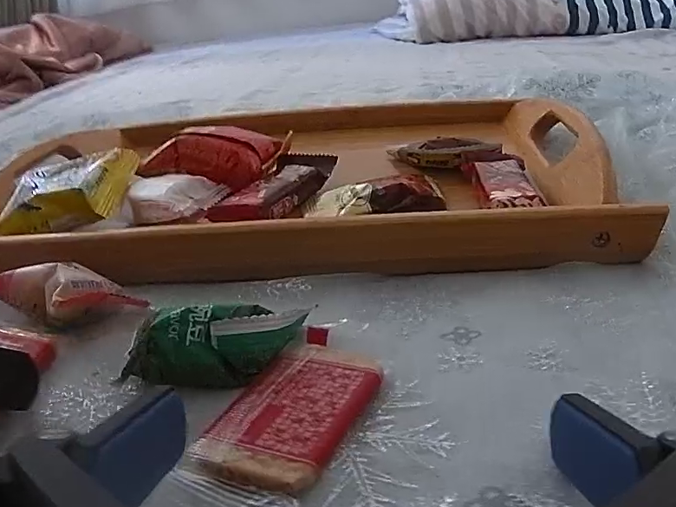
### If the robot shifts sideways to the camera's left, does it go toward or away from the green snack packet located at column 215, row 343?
Toward.

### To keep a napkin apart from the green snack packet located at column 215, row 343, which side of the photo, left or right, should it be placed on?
Right.

